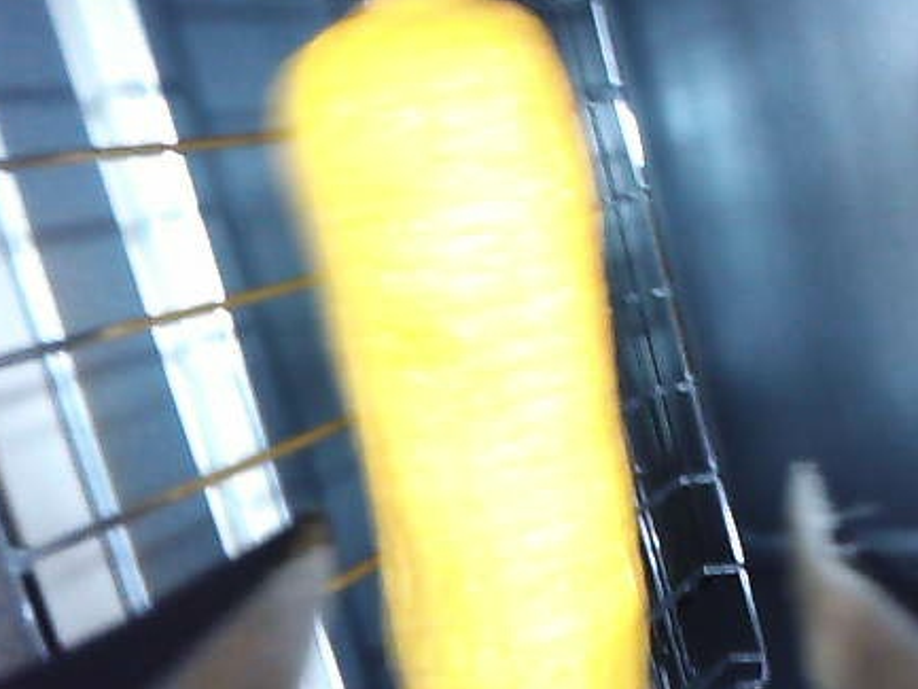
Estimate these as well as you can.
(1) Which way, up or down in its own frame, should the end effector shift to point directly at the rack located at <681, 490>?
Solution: Move the gripper down.
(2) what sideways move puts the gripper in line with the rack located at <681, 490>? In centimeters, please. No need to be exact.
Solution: My estimate is 4 centimeters to the right.
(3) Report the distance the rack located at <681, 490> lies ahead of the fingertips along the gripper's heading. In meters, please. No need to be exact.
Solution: 0.14 meters in the pointing direction.
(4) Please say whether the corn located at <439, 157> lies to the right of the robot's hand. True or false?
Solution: false
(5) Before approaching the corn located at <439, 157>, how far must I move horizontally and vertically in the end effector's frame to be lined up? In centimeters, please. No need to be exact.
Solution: Shift 2 centimeters to the left and 5 centimeters up.
